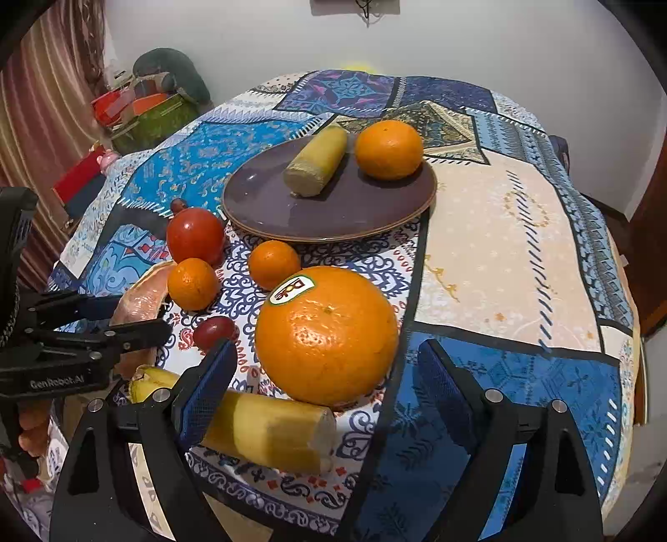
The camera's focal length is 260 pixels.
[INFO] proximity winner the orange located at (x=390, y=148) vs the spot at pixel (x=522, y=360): spot at pixel (x=522, y=360)
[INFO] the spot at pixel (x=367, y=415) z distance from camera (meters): 0.116
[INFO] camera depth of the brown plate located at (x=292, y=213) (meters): 0.209
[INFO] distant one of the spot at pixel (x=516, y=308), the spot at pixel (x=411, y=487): spot at pixel (x=516, y=308)
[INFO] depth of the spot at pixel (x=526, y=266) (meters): 0.158
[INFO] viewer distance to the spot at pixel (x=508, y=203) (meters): 0.199
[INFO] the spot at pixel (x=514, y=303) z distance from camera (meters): 0.143
